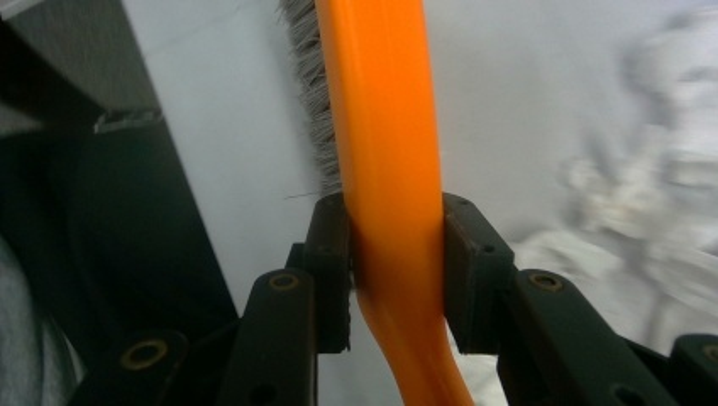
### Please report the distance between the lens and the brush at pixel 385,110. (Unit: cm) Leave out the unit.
8.2

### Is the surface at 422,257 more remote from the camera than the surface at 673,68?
No.

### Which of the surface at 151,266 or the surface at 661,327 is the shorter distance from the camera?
surface at 661,327

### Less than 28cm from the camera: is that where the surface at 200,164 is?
Yes.

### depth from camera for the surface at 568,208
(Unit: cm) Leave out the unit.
16.9

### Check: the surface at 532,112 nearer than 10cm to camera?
No.

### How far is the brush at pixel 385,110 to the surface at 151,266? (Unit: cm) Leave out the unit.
16.7

